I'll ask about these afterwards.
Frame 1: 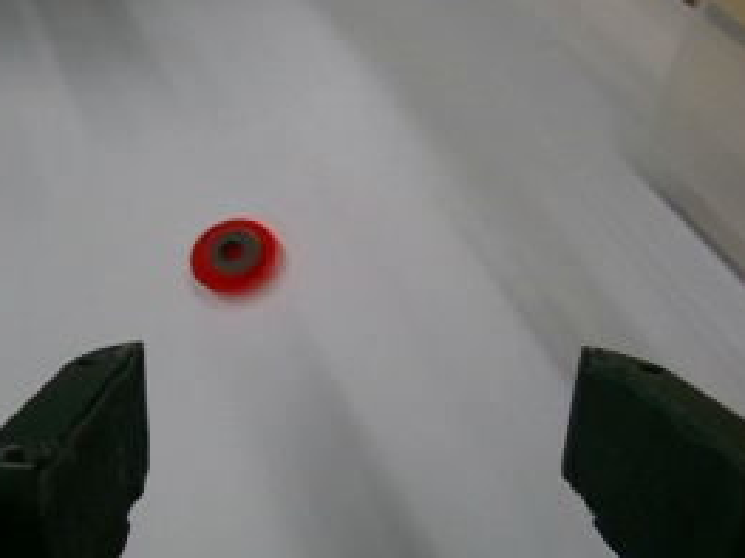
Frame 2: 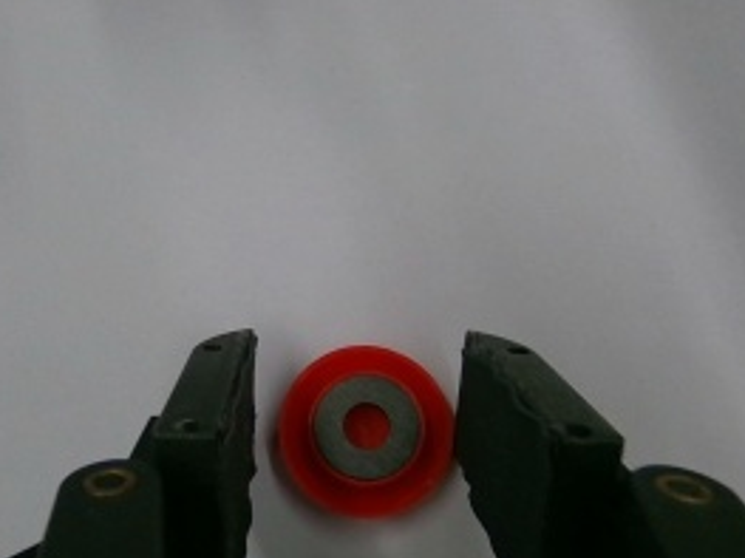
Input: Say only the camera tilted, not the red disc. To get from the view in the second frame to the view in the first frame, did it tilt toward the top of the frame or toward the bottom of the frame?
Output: Toward the bottom of the frame
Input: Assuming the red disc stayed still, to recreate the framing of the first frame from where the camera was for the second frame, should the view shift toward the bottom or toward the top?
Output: Toward the bottom
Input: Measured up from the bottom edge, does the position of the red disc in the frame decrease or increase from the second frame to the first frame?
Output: Increase
